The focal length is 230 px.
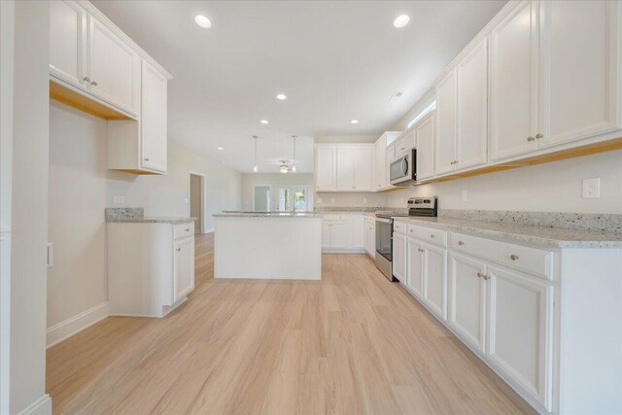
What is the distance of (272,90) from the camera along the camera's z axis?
3.32 meters

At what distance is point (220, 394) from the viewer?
4.21 feet

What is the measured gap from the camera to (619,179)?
3.98 feet

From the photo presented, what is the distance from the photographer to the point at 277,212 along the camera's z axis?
12.0 ft

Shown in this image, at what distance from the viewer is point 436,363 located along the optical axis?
1.53 metres

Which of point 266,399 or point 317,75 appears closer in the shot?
point 266,399

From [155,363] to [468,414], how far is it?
1872 mm

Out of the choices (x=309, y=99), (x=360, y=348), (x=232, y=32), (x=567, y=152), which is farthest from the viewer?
(x=309, y=99)

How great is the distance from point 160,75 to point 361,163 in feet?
12.7

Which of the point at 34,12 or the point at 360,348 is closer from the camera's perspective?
the point at 34,12

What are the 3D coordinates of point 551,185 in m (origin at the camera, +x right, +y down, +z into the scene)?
(1.65, -0.15, 1.57)

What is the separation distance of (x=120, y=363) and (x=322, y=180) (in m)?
4.30

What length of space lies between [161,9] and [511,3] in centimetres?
263

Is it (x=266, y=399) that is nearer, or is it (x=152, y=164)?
(x=266, y=399)

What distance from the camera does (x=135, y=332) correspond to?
1903 millimetres

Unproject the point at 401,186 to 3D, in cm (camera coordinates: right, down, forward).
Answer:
(153, -36, 387)

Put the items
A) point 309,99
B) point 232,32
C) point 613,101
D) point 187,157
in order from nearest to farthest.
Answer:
point 613,101 → point 232,32 → point 309,99 → point 187,157

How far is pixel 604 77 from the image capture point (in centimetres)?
105

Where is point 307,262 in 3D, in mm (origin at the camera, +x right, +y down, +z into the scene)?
(-48, 788, 3256)

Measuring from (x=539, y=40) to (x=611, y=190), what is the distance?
934mm

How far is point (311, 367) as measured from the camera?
1480 mm

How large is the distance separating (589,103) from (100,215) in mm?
3530

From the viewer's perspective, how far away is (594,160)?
133cm
